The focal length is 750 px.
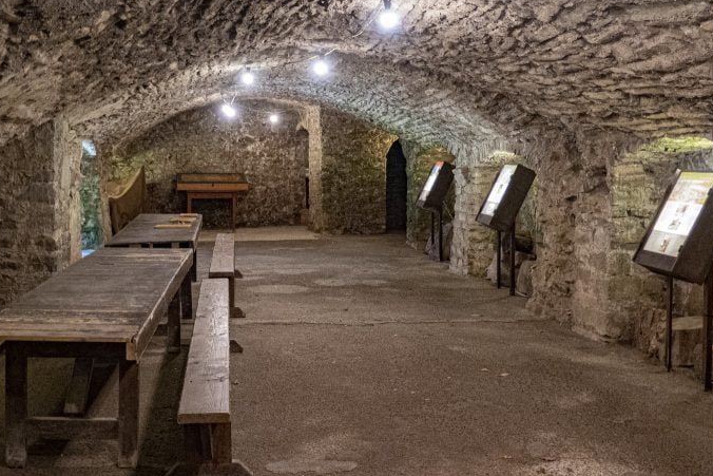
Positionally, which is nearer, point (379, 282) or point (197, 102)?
point (379, 282)

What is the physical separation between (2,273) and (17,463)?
353cm

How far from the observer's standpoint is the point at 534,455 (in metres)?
4.03

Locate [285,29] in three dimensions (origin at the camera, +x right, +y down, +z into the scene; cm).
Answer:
(-52, -152, 541)

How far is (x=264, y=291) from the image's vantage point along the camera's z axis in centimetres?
841

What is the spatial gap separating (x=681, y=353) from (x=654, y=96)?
2043 millimetres

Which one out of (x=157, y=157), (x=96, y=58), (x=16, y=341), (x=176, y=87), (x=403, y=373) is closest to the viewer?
(x=16, y=341)

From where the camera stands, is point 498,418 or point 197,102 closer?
point 498,418

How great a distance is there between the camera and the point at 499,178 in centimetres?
875

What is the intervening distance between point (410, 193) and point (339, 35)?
775cm

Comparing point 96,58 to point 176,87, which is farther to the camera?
point 176,87

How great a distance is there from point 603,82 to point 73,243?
5.22m

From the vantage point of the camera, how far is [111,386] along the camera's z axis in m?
5.03

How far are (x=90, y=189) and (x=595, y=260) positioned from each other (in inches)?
332

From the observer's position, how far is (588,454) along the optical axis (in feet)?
13.3

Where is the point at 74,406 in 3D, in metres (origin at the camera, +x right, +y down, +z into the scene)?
(-1.66, 0.99, 4.34)

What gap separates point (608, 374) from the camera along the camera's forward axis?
18.2ft

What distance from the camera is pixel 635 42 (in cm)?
399

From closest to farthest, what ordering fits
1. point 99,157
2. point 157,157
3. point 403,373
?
point 403,373
point 99,157
point 157,157

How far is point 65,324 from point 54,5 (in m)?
1.47

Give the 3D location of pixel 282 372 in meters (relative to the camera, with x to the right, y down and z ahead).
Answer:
(-0.54, 0.97, 5.38)

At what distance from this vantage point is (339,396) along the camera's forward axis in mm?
4901

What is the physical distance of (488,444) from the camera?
4156 mm
